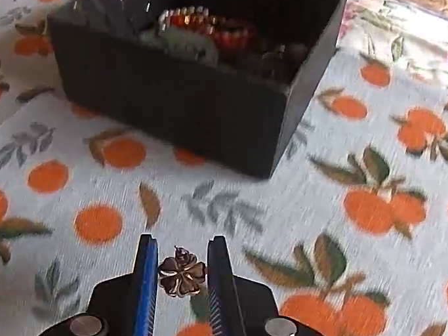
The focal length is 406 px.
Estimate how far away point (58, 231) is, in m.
0.170
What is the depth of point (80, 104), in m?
0.225
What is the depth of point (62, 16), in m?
0.195
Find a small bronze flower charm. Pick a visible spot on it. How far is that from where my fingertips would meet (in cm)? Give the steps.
Where the fingertips would meet: pixel (185, 261), depth: about 12.9 cm
Small bronze flower charm: pixel (182, 275), depth: about 11.8 cm
Forward = object depth - fingertip depth = 11.8 - 12.9 = -1.1 cm
Right of the fingertips: about -0.1 cm
Down from the fingertips: about 0.1 cm
Total distance = sqrt(forward^2 + right^2 + down^2) = sqrt((-1.1)^2 + (-0.1)^2 + 0.1^2) = 1.1 cm
